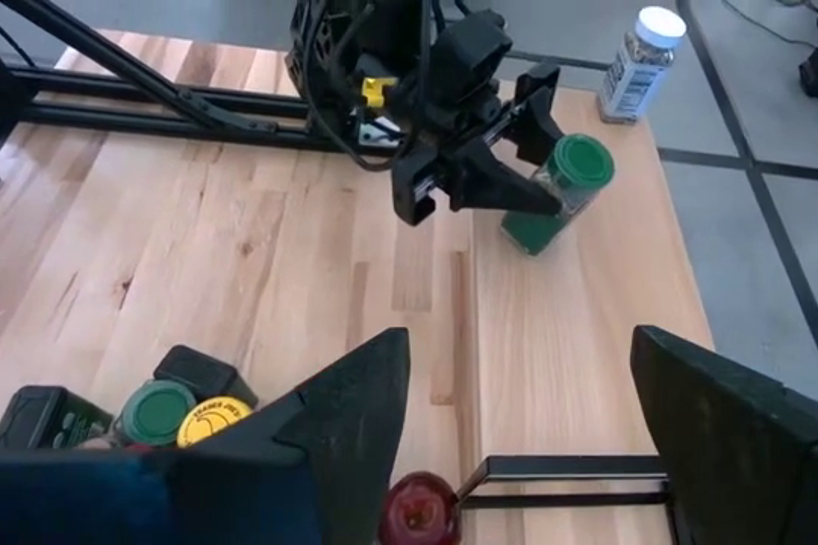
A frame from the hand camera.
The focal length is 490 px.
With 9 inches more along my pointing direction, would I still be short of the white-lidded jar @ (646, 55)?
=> Yep
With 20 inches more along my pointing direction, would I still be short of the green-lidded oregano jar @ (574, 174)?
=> Nope
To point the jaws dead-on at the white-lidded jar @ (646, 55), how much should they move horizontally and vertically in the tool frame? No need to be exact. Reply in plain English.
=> Shift it 6 inches right and 3 inches up.
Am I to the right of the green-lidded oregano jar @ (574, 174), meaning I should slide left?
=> Nope
